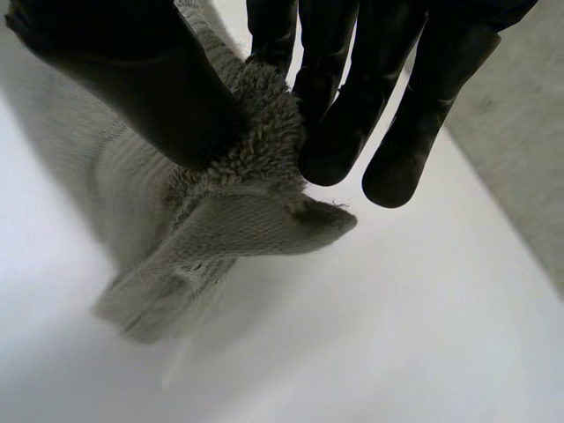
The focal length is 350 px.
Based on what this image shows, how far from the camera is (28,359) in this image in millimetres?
196

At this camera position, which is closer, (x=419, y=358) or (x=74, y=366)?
(x=74, y=366)

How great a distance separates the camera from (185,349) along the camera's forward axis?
0.787 feet

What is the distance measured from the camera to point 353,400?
28.6 cm

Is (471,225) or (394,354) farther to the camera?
(471,225)

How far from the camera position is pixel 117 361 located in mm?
216

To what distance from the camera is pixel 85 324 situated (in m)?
0.217

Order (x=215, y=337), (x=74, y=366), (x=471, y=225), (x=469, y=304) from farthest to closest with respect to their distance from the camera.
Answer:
(x=471, y=225) > (x=469, y=304) > (x=215, y=337) > (x=74, y=366)

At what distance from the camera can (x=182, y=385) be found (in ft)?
0.749

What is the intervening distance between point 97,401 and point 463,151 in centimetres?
62.1

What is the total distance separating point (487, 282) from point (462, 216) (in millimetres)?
102

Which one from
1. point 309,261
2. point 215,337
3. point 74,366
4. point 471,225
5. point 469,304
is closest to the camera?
point 74,366

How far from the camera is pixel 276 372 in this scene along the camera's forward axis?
26.5 centimetres

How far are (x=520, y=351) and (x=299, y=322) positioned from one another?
1.096ft

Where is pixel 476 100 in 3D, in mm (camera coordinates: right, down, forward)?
(324, -177, 565)

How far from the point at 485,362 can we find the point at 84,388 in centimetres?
40.3

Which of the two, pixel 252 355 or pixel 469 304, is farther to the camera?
pixel 469 304

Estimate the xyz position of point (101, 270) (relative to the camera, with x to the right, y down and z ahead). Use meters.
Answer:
(-0.121, 0.042, 0.236)

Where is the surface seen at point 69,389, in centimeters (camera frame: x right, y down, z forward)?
(-12.1, 10.5, 19.8)

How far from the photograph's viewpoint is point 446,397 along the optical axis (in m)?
0.337

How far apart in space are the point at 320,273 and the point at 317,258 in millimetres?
15

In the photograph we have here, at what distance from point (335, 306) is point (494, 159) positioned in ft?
1.403

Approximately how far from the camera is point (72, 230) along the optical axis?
23.8cm
